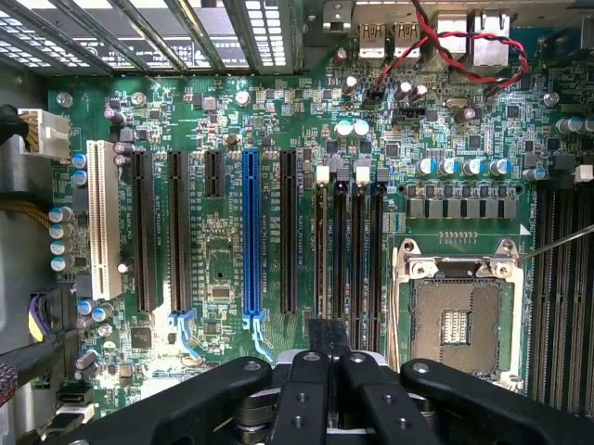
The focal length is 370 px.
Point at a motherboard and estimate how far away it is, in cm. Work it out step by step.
Pixel: (246, 208)
Opposite edges: (55, 238), (536, 210)
Size in pixels = sqrt((536 - 55)^2 + (238 - 210)^2) = 482 px
Real size ≈ 26.7 cm
Distance from the camera = focal length * real size / size in pixels = 370 * 26.7 / 482 = 20.5 cm
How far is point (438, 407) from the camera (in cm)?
9.7
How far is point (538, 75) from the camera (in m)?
0.198
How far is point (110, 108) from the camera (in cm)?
19.8
